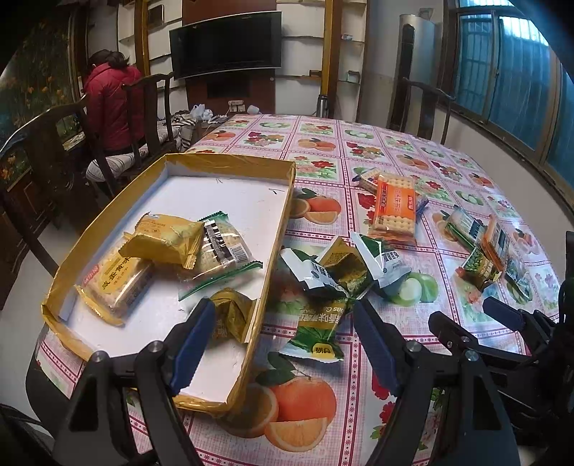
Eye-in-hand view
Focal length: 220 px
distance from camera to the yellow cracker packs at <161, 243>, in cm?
17.3 cm
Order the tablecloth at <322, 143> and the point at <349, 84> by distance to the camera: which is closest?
The tablecloth at <322, 143>
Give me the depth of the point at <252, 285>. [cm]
20.2 cm
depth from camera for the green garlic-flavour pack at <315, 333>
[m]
0.156 m
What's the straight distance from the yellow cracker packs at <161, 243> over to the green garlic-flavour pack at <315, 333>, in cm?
14.8 cm
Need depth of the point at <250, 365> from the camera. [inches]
5.0 in
